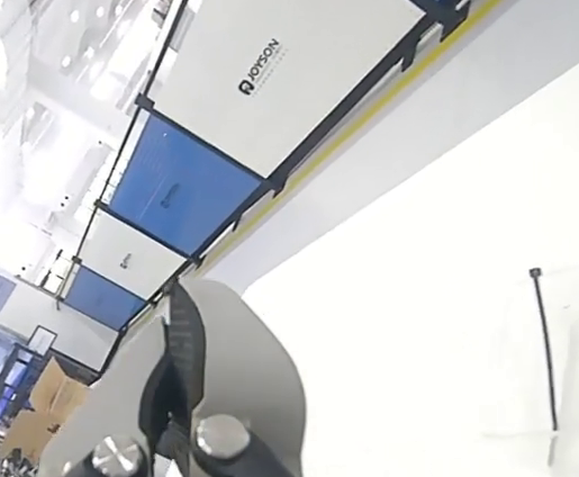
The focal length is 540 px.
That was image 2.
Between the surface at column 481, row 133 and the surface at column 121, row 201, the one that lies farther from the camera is the surface at column 121, row 201.
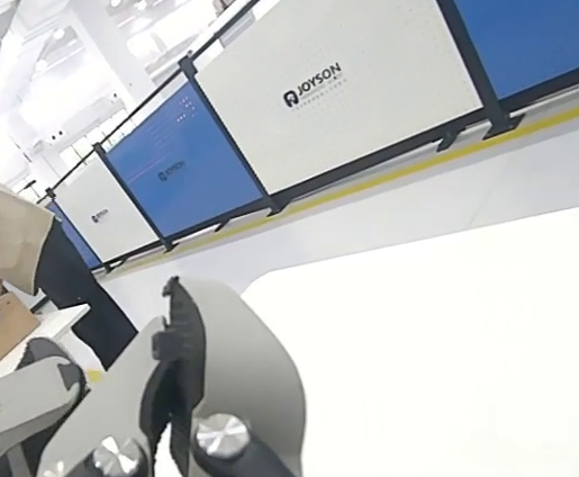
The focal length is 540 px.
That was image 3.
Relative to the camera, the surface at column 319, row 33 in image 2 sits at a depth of 2.7 m.
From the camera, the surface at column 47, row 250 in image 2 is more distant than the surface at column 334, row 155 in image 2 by 3.1 m.
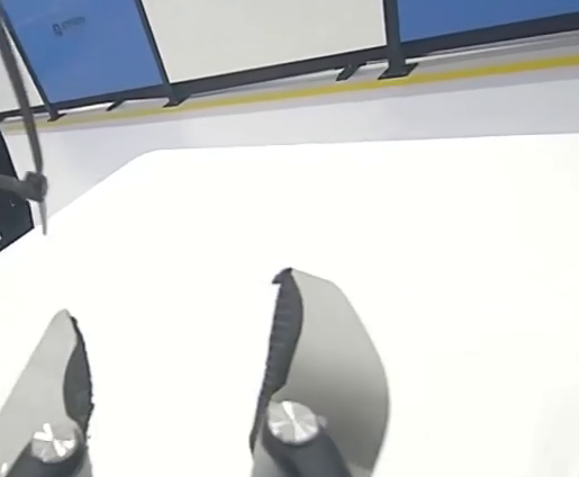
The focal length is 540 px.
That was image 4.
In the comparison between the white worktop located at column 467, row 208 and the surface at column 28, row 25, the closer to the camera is the white worktop located at column 467, row 208.
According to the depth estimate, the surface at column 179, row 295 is 0.4 m from the camera.
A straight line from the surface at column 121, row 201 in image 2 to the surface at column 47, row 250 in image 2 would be 2.9 m long.
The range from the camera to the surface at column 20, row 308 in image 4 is 0.4 m.
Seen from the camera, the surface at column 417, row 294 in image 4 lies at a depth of 0.3 m.
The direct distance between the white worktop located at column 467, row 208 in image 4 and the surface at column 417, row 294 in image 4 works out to 0.1 m.
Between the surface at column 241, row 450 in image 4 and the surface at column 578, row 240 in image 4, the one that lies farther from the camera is the surface at column 578, row 240 in image 4.
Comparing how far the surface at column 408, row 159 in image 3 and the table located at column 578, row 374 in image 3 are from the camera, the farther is the surface at column 408, row 159 in image 3.
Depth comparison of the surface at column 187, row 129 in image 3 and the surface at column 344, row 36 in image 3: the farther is the surface at column 187, row 129 in image 3.
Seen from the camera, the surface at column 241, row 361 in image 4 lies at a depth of 0.3 m.
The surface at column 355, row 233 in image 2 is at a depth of 0.6 m.
